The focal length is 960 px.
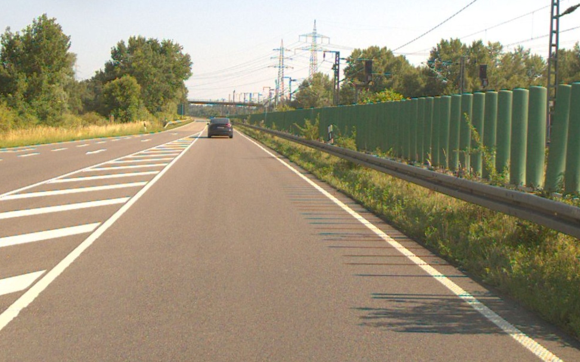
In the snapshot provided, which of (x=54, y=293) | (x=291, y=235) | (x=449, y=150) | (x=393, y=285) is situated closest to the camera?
(x=54, y=293)

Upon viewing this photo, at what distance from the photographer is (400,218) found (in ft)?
47.6

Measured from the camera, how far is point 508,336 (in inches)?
279

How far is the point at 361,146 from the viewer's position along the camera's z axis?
26.6 metres

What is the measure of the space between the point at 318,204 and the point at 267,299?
9030mm

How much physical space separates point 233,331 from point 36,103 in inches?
2276

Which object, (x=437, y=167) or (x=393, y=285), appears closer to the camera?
(x=393, y=285)

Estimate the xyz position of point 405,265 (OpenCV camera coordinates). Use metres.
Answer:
(1.21, 0.85, 10.25)

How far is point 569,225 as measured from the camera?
983 centimetres

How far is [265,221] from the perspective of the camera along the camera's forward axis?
14.4 metres

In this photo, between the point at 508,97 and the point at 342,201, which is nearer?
the point at 508,97

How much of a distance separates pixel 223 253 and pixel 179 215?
4.24m

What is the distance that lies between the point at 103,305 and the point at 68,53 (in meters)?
61.2

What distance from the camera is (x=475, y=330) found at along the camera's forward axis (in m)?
7.23

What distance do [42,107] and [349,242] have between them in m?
54.7

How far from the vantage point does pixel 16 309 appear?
24.8ft

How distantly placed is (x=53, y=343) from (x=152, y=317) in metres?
1.04

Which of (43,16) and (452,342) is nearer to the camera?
(452,342)

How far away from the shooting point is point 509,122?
13.3 meters

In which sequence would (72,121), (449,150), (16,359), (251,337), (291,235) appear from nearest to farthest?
1. (16,359)
2. (251,337)
3. (291,235)
4. (449,150)
5. (72,121)

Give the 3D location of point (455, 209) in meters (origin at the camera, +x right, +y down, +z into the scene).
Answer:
(2.54, 0.41, 14.95)

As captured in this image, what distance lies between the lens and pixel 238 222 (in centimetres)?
1407

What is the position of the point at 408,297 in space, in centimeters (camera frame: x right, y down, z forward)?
(103, 97, 854)
